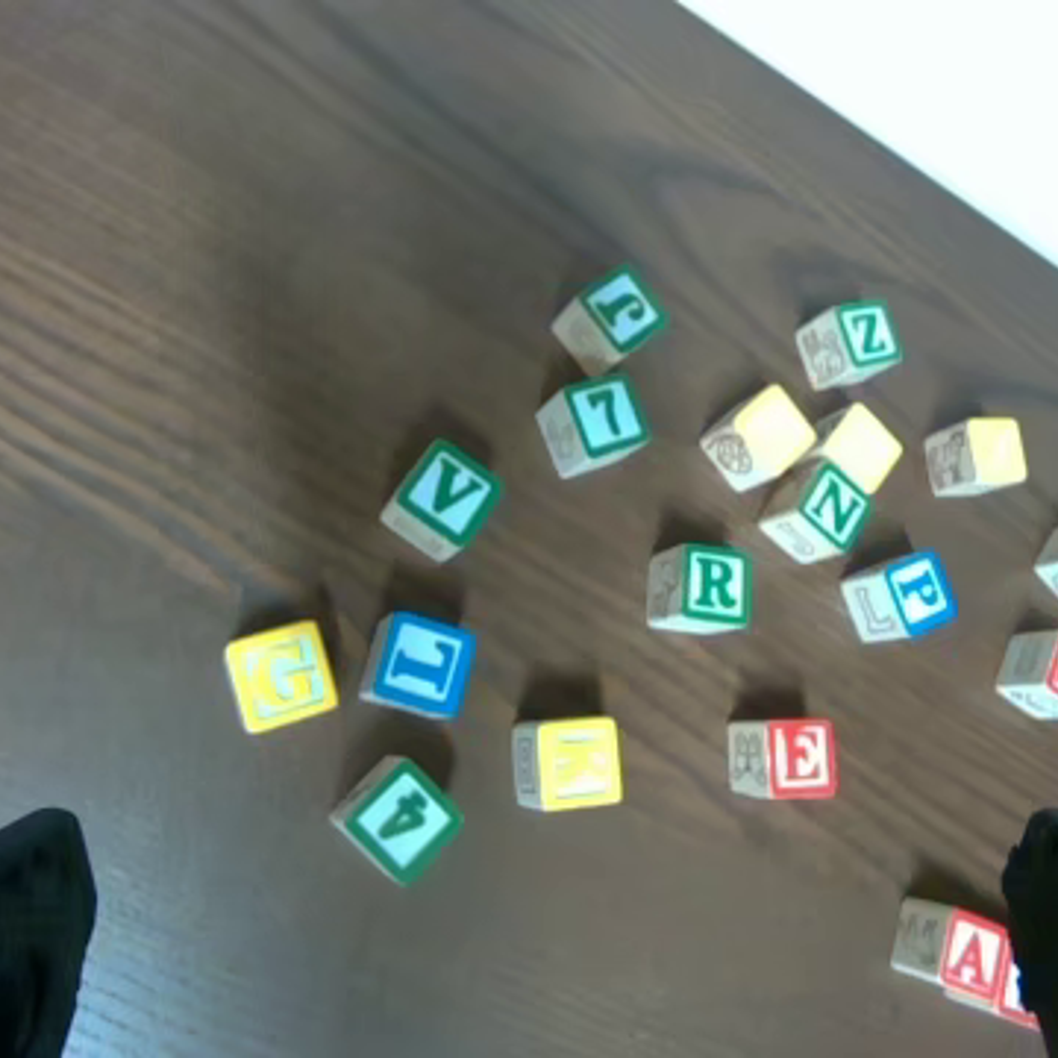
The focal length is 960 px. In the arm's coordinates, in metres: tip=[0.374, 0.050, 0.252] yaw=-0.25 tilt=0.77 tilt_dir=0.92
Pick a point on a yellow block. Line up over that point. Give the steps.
Yellow block: at (859, 445)
Spot straight below the gripper: (271, 790)
Gap right in the picture ~ 0.228 m
Gap up in the picture ~ 0.143 m
Picture right, in the arm's axes = (cos(yaw), sin(yaw)) = (cos(-0.25), sin(-0.25)) = (0.969, -0.247)
Picture up, in the arm's axes = (-sin(yaw), cos(yaw)) = (0.247, 0.969)
Move = gap right * picture right + gap up * picture up = 0.228 * (0.969, -0.247) + 0.143 * (0.247, 0.969) = (0.256, 0.082) m
New position = tip + move = (0.374, 0.050) + (0.256, 0.082) = (0.630, 0.132) m
Distance to move = sqrt(0.256**2 + 0.082**2) = 0.269 m
Lined up before the move (within 0.02 m)? 0.269 >= 0.02, so no
